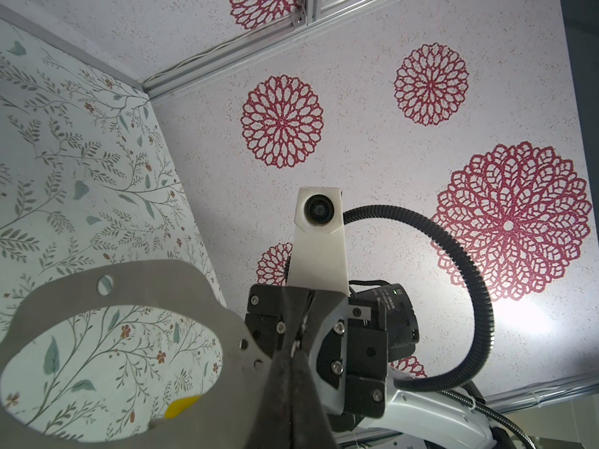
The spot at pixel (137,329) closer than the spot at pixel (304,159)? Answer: Yes
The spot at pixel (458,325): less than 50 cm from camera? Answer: No
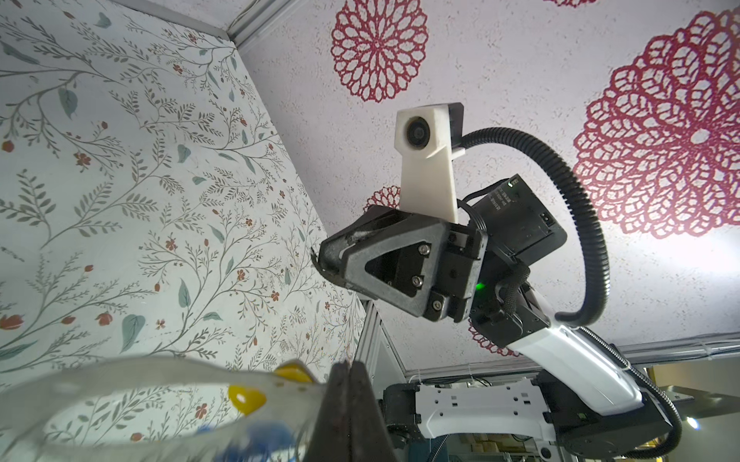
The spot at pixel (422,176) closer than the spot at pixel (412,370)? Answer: Yes
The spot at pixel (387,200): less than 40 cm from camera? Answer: No
